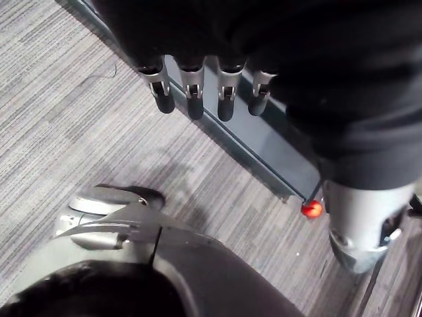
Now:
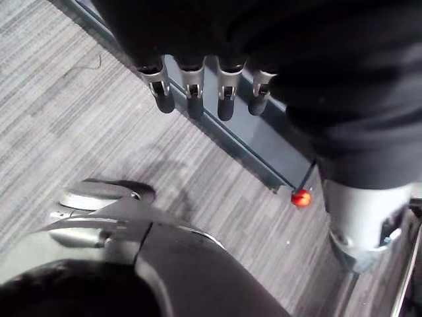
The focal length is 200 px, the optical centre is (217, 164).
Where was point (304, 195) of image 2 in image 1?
[314, 206]
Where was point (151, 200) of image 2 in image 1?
[161, 206]
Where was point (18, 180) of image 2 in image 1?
[34, 184]
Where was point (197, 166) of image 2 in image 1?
[206, 174]
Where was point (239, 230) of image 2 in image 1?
[247, 240]
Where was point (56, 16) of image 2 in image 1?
[75, 26]
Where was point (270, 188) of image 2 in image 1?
[280, 198]
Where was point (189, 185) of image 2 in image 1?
[198, 192]
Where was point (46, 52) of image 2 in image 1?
[65, 61]
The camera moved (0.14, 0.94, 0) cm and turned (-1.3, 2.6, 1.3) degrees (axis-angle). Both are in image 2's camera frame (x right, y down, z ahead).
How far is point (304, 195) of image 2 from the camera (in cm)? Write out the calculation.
In image 1: (314, 206)
Lens distortion: small
Without the rotation = (314, 206) rotated by (1.3, -2.6, -1.3) degrees = (303, 198)
Disparity in y = 198 - 195 = 3 px, too small to triangulate
Depth ≈ 65.5 cm
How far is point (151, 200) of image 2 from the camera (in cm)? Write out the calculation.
In image 1: (161, 206)
Lens distortion: small
Without the rotation = (161, 206) rotated by (1.3, -2.6, -1.3) degrees = (152, 203)
Disparity in y = 203 - 200 = 3 px, too small to triangulate
Depth ≈ 56.0 cm
